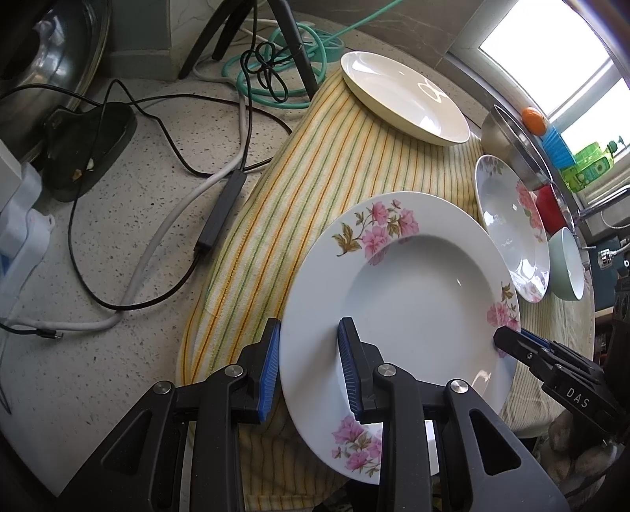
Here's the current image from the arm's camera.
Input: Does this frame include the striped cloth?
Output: yes
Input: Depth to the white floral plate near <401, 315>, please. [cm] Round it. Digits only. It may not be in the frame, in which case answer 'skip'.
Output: 15
